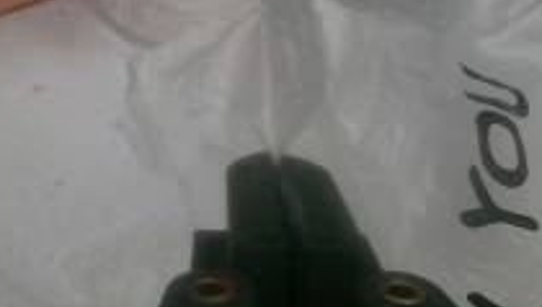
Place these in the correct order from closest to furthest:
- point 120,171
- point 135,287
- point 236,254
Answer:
point 236,254
point 135,287
point 120,171

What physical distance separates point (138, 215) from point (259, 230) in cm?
11.4

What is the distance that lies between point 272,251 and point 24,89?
19.2cm

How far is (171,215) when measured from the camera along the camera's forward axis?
19.0cm

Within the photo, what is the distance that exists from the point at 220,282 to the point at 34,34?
23.0 centimetres

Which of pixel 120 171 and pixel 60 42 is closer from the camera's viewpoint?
pixel 120 171

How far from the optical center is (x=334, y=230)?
0.273 feet

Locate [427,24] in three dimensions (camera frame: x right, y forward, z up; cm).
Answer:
(7.2, 27.4, 6.0)

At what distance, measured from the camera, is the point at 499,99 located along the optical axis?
9.59 inches

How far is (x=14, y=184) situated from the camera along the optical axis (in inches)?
7.68

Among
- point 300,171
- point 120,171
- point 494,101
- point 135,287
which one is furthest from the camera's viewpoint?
point 494,101

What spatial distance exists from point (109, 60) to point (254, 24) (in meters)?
0.102

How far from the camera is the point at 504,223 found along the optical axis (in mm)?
199

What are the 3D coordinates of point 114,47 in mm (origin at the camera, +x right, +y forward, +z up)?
(-73, 260, 49)

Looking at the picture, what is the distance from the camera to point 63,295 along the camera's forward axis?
164 mm

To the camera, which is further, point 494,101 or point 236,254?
point 494,101

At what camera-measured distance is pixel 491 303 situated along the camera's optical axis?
0.576 ft

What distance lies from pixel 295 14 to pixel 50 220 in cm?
10.6

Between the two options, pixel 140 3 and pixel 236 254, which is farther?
pixel 140 3

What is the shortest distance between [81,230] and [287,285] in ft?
0.396

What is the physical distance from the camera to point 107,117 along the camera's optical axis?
22.5 cm

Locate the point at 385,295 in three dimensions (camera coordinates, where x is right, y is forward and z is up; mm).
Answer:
(14, 71, -18)

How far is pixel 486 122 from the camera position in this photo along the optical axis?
232mm
